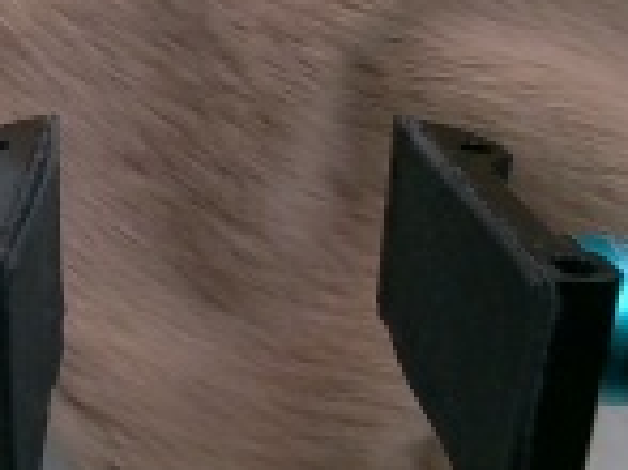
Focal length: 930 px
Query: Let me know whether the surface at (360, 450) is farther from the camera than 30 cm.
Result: No.
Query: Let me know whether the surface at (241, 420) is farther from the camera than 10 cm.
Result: Yes.
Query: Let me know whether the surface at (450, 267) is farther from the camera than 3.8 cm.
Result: Yes.
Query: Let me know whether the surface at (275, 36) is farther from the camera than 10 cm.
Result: Yes.
